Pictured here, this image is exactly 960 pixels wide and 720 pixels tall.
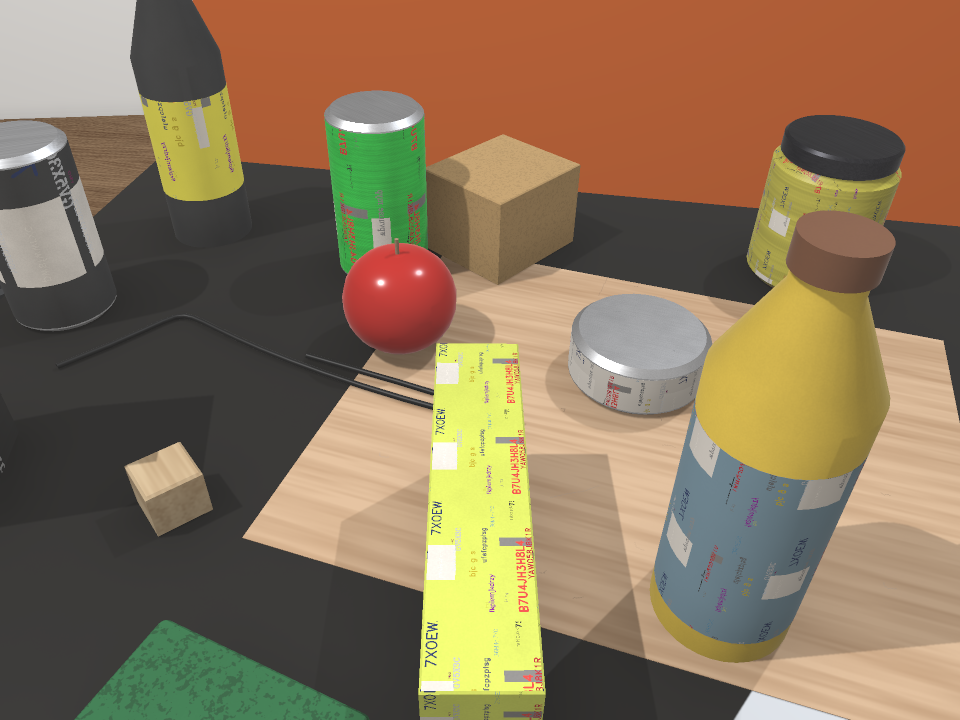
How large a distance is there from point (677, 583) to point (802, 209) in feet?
1.004

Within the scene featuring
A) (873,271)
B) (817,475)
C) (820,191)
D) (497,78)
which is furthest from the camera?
(497,78)

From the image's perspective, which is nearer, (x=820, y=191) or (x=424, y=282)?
(x=424, y=282)

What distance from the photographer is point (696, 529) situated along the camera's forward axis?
320 mm

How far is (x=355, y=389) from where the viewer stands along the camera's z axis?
49.2 centimetres

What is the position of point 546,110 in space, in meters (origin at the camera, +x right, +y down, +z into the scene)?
(0.067, -0.250, 0.802)

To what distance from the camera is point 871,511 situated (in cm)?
42.2

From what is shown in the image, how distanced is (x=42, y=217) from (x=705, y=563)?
42.5 cm

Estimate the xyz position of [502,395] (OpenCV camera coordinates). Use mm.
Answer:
(10, 16, 357)

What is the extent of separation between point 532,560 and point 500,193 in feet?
1.071

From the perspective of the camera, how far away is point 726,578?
1.052 ft

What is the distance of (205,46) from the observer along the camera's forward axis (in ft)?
1.783

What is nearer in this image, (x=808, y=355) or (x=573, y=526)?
(x=808, y=355)

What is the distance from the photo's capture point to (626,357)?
0.465 meters

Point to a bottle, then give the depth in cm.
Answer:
(775, 445), 27.3 cm

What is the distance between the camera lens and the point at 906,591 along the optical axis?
1.259 ft

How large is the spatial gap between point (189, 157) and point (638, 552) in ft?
1.357

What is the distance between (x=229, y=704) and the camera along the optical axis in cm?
29.9
